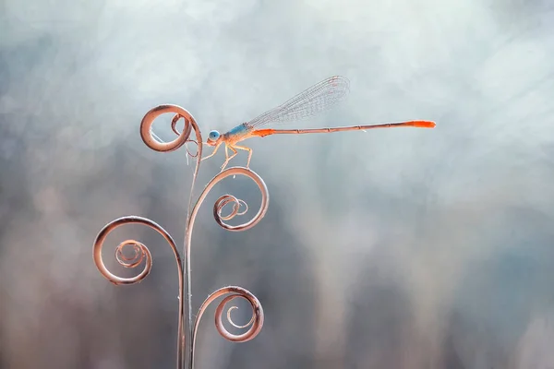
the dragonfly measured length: 0.040m
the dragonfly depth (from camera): 0.122m
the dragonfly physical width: 0.006m
